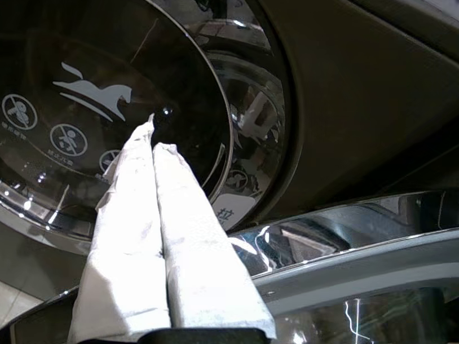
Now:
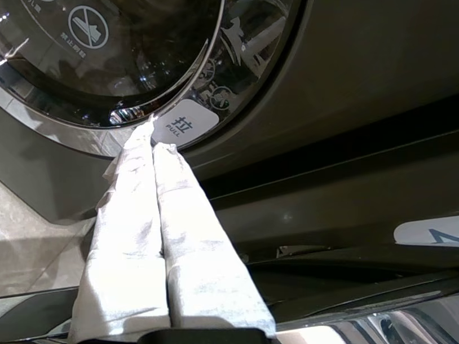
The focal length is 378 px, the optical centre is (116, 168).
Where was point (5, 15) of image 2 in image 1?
[42, 175]
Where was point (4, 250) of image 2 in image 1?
out of view
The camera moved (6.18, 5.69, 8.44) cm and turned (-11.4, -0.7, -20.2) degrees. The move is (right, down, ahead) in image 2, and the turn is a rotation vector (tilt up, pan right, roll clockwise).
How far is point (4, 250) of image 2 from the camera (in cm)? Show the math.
Match in image 1: out of view, so can't triangulate
Depth by eye ≈ 86.9 cm
